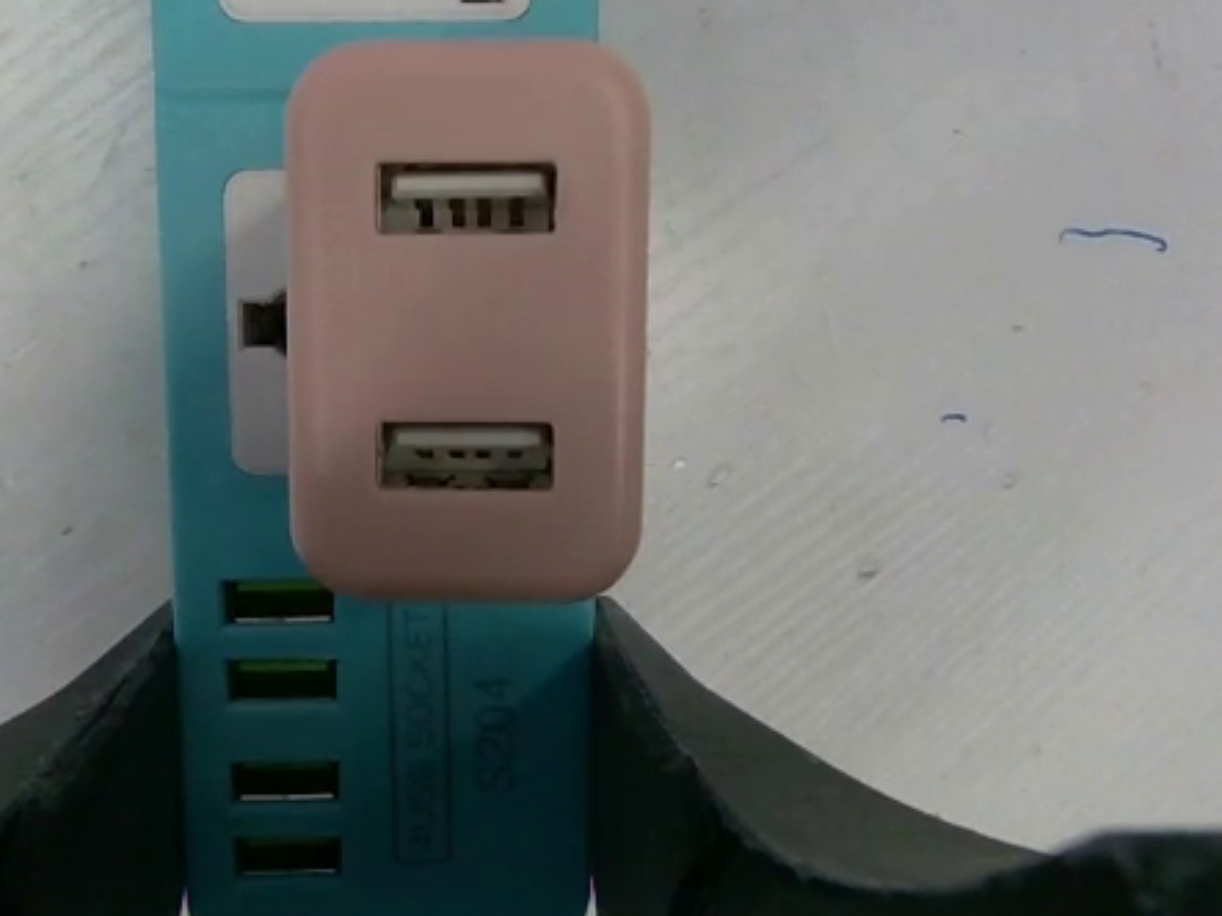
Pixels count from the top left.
length estimate for the pink USB plug	4.1 cm
the pink USB plug depth (from camera)	7.8 cm
the teal socket strip observed depth	12.3 cm
real distance the teal socket strip located at x=382, y=754 to the pink USB plug located at x=470, y=177	7.2 cm
the pink USB plug_width	2.6 cm
